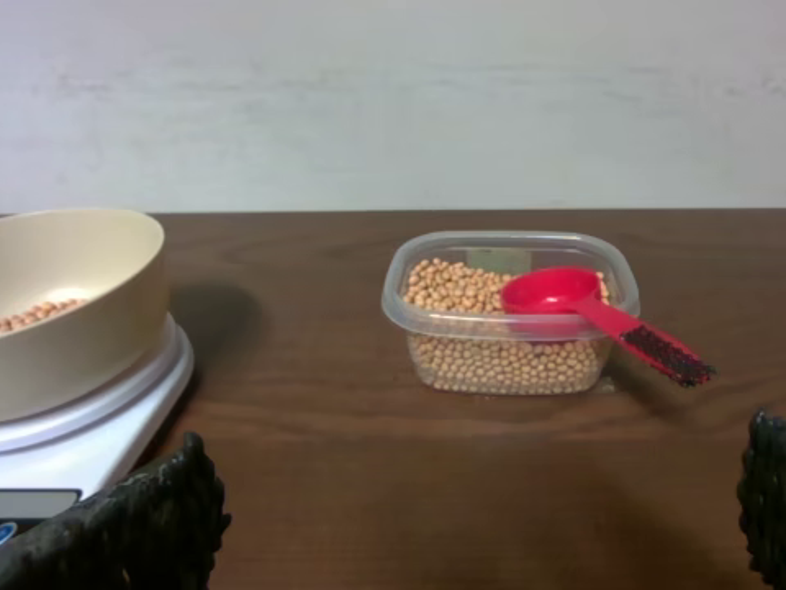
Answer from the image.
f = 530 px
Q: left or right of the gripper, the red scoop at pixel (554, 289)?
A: Right, that's it.
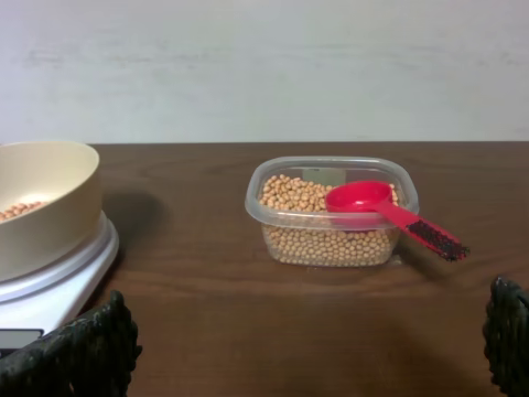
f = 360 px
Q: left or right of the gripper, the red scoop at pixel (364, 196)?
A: Right, that's it.
